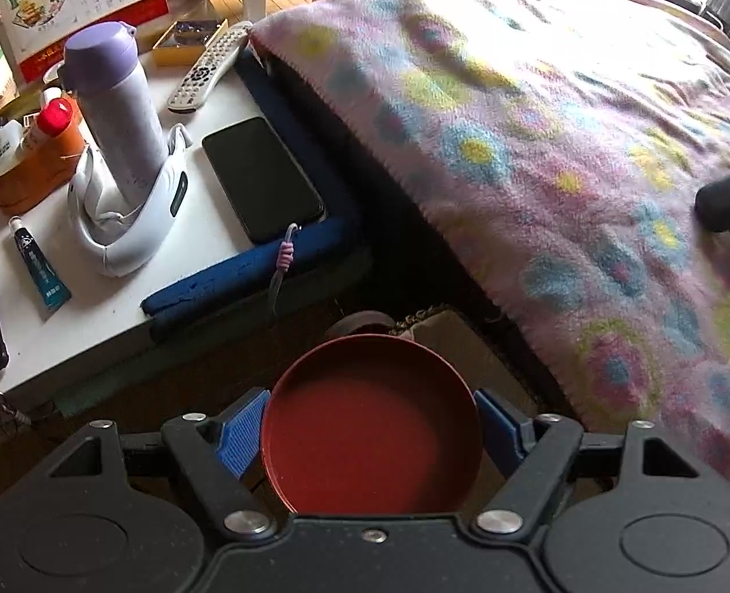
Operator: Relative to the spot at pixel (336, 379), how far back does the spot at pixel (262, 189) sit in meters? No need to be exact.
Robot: about 0.26 m
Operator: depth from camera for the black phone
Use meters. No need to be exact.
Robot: about 0.40 m
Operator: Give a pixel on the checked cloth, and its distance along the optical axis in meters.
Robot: can't see any checked cloth
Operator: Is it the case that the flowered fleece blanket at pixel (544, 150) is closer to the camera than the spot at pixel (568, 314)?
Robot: no
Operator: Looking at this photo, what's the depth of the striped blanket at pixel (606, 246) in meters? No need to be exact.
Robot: not in this picture
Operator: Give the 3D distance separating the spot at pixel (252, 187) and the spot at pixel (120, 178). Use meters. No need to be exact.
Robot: about 0.13 m
